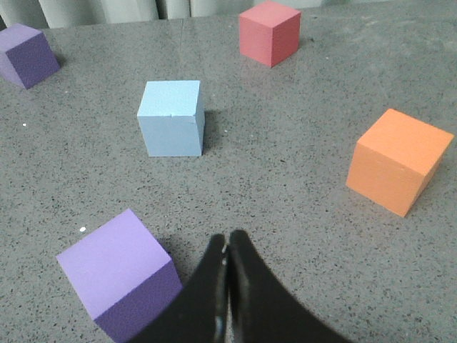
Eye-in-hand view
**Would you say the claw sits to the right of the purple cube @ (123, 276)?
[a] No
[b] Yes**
b

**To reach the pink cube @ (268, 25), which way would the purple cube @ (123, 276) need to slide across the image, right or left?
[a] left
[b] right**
b

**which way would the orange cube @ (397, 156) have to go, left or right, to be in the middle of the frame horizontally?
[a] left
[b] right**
a

